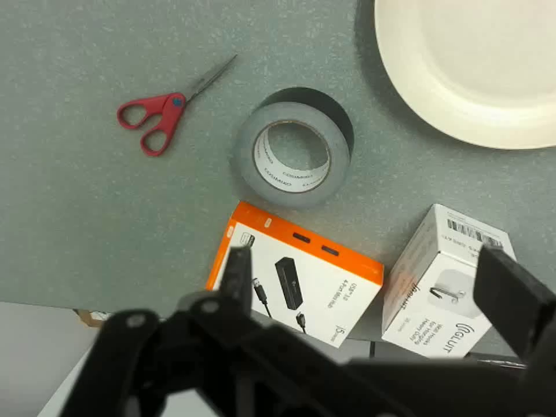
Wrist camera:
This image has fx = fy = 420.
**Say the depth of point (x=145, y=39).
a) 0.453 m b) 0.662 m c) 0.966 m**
a) 0.453 m

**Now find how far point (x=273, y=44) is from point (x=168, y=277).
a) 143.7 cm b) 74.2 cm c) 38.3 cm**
c) 38.3 cm

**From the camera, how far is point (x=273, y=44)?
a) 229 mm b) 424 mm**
b) 424 mm

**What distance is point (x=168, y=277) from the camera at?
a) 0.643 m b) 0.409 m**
a) 0.643 m

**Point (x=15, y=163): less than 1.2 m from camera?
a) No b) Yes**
b) Yes

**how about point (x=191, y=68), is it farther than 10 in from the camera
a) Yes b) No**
a) Yes

